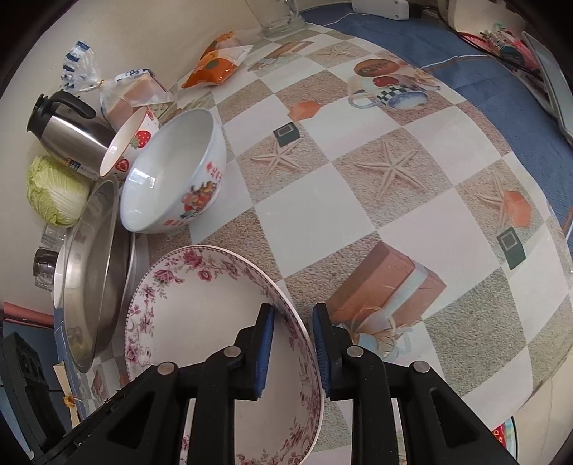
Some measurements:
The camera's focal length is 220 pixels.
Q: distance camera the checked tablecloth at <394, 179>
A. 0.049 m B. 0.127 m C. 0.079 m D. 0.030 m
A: B
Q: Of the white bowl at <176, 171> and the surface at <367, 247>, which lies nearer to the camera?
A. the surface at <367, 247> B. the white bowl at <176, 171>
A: A
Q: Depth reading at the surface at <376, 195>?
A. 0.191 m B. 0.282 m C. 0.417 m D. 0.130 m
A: D
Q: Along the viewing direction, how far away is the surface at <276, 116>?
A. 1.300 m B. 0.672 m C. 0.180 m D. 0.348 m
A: C
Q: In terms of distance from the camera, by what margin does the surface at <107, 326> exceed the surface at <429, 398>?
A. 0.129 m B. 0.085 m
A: B
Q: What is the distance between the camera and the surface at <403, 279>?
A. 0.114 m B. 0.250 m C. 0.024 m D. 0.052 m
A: A
